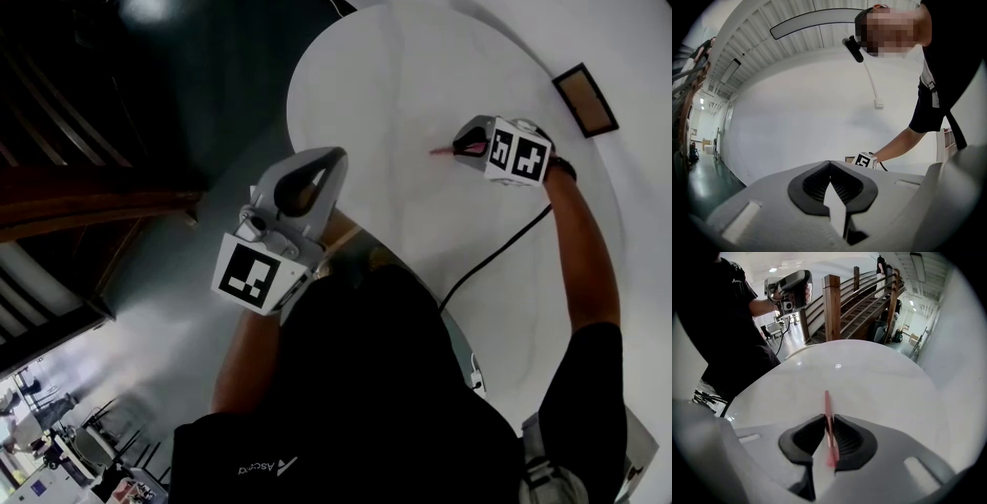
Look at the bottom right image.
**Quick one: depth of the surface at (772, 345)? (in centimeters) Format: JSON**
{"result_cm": 249.5}

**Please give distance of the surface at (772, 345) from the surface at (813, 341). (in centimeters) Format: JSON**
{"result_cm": 195.2}

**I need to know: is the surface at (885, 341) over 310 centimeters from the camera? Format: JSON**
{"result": false}

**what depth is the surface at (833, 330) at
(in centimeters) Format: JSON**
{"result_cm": 91.6}

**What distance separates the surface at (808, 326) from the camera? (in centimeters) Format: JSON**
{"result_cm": 198.6}

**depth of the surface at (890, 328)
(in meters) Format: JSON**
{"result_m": 1.799}

